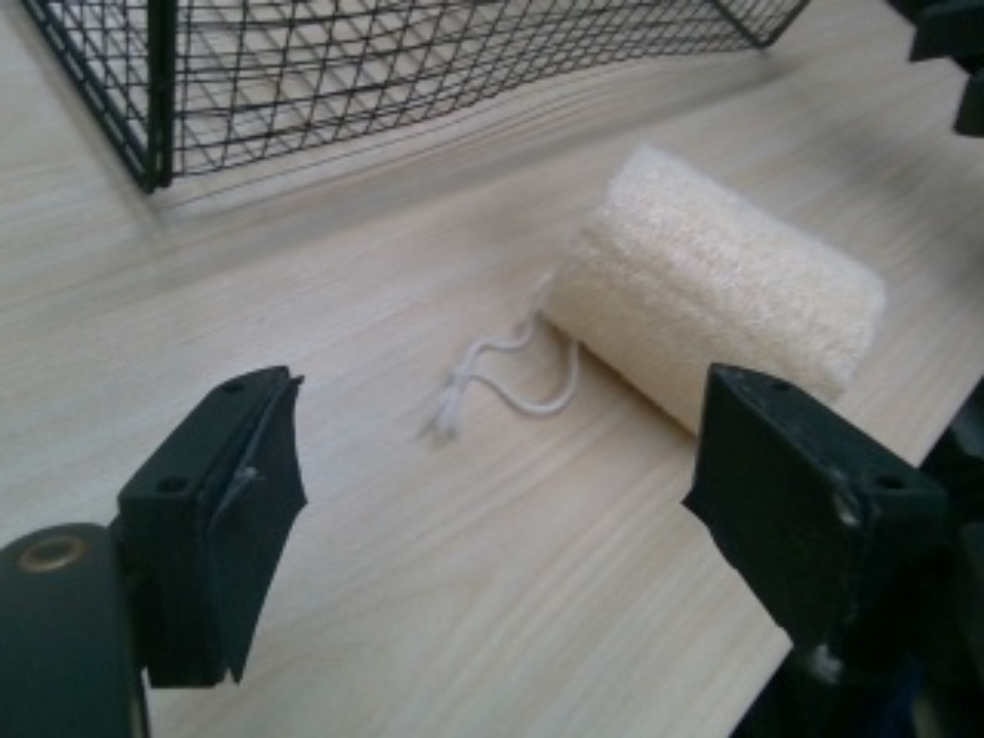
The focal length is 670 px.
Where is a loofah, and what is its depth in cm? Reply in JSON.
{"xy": [711, 284], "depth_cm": 17.3}
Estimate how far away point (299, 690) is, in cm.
14.6
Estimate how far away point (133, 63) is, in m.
0.215
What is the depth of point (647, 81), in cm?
31.9
